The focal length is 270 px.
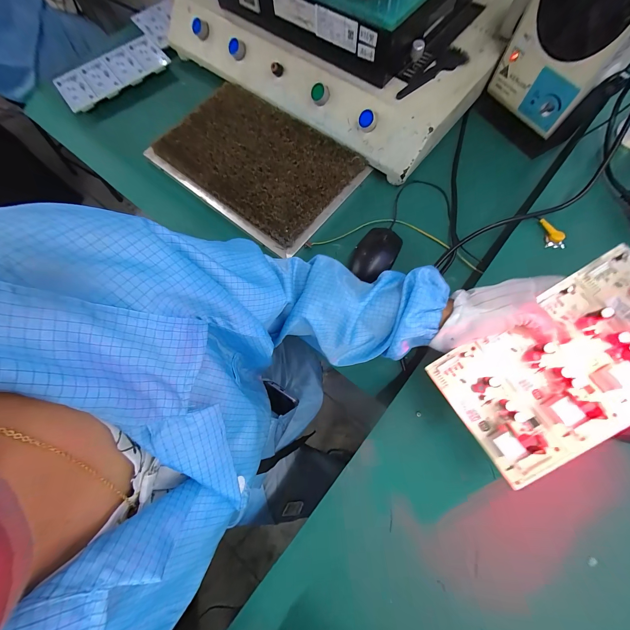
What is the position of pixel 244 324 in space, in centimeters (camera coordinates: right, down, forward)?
(-6.0, 0.8, 22.4)

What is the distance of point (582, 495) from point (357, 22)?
2.165 feet

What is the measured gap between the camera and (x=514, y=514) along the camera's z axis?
29.5 centimetres

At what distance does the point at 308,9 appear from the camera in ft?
1.34

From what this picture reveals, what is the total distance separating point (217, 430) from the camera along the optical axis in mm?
199

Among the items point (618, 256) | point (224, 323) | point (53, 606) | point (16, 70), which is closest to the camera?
point (53, 606)

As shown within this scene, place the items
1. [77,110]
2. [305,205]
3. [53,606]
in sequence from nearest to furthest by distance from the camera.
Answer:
[53,606] → [305,205] → [77,110]

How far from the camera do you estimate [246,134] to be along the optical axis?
0.47m

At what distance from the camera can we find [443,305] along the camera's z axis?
0.875 ft

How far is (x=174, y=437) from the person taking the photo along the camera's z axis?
17.5 cm

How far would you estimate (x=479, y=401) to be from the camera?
0.26 metres

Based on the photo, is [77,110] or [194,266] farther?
[77,110]

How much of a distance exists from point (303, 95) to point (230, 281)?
435mm

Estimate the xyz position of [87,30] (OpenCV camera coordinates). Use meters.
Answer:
(-0.767, -0.962, 0.897)

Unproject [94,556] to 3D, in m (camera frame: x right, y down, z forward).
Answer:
(-0.119, 0.130, 0.144)

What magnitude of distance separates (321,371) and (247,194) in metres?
0.41

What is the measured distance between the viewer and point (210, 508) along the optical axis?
224mm

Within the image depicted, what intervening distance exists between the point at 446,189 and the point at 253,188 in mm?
332

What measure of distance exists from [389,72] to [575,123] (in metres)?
0.31

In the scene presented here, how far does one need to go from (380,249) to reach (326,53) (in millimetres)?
346

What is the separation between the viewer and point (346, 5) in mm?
377

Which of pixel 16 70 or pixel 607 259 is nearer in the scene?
pixel 607 259

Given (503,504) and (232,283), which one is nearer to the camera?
(232,283)
